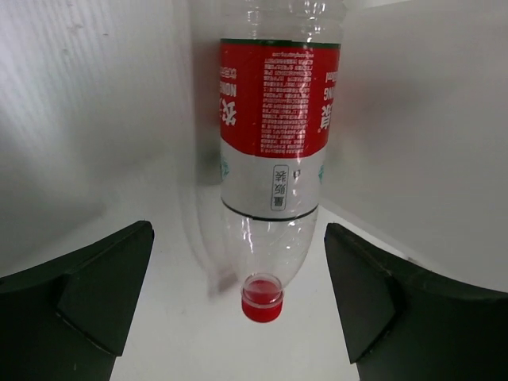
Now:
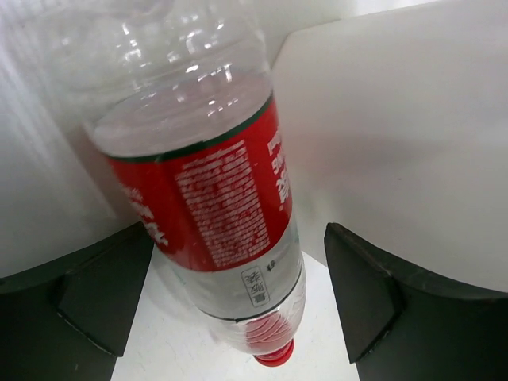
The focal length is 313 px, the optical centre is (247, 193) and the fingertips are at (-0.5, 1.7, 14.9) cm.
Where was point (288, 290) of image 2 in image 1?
[300, 213]
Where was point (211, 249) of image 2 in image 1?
[263, 132]
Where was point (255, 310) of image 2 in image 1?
[271, 214]
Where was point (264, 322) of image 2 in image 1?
[272, 232]
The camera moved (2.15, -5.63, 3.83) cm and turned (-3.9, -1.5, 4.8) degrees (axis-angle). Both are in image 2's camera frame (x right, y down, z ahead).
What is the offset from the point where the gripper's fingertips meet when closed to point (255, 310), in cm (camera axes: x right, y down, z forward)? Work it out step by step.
In image 1: (271, 214)
Lens distortion: small
Corrected for the turn = (271, 214) rotated by (3.9, 1.5, -4.8) degrees = (280, 190)
Disparity in y = 190 - 310 = -120 px
Pixels from centre = 190 - 193 = -3 px
Depth = (focal length * move down - pixels from centre * move ahead) / disparity = (313 * (-5.63) - (-3) * 3.83) / (-120) = (-1762.19 - (-11.49)) / (-120) = -1750.7 / (-120) = 14.6 cm
Right of the camera = (x - centre x) * depth / focal length = (255 - 247) * 14.6 / 313 = 0.4 cm
Down from the camera = (y - centre y) * depth / focal length = (310 - 193) * 14.6 / 313 = 5.5 cm
From the fingertips = (right, down, depth) - fingertips = (0.4, 5.5, 14.6) - (-0.5, 1.7, 14.9) = (0.9, 3.8, -0.3) cm
If I closed now, would that point be between the fingertips? no
